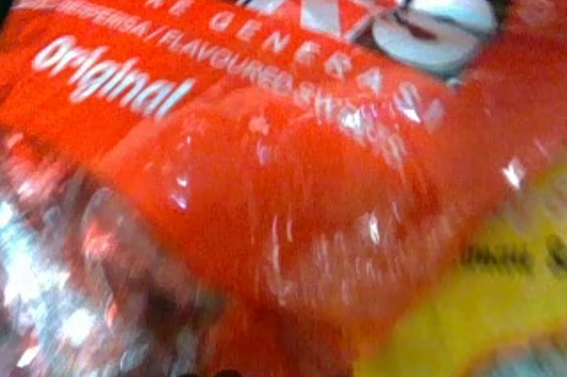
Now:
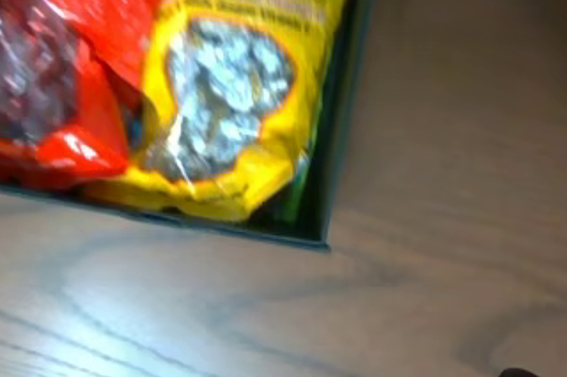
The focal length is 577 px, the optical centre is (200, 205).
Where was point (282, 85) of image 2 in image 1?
out of view
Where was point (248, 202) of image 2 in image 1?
out of view
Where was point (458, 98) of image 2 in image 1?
out of view
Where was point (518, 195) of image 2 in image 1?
out of view
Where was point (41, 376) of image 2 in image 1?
out of view
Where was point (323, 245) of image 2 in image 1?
out of view
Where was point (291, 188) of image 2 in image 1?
out of view
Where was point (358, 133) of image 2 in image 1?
out of view
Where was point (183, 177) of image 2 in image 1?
out of view
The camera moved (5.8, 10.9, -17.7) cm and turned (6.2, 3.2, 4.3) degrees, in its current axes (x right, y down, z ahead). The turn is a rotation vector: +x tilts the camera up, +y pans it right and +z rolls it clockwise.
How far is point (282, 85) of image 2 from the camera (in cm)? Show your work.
Same point in image 1: out of view, so can't triangulate
Depth ≈ 25.3 cm
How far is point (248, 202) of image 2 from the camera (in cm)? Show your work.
Same point in image 1: out of view, so can't triangulate
Depth ≈ 25.0 cm
